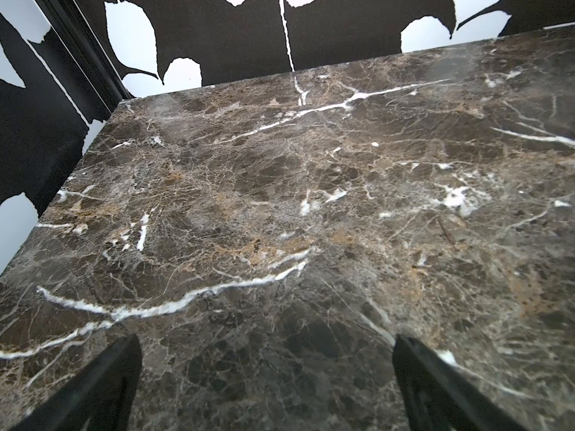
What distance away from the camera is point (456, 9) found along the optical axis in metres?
0.339

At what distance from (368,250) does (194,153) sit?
0.207 m

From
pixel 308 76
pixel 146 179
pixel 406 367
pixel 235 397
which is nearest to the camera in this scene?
pixel 406 367

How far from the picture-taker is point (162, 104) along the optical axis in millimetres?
360

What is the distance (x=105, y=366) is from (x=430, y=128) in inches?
11.46

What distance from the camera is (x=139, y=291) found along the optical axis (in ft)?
0.616

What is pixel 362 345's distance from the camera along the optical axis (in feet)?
0.503

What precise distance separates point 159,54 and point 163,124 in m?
0.124

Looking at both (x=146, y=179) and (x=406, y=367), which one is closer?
(x=406, y=367)

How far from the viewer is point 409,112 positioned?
0.272 metres

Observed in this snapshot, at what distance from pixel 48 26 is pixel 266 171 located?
1.190ft

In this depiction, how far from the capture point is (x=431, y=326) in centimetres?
15.6

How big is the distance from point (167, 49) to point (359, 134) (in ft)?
1.025

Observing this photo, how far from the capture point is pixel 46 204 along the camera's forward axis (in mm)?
286

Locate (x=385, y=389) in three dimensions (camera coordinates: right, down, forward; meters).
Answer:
(0.051, 0.085, 0.140)

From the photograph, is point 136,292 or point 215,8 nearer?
point 136,292

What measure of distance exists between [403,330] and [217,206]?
167 mm

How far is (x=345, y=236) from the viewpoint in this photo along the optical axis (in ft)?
0.644

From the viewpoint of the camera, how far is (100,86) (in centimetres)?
37.5

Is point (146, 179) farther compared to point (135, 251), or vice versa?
point (146, 179)

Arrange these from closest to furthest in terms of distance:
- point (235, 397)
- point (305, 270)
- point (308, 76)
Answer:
point (235, 397)
point (305, 270)
point (308, 76)

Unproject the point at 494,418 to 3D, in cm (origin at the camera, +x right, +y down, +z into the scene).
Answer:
(4.8, 4.4, 6.4)

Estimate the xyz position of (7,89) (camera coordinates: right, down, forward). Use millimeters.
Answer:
(-319, -134, 261)
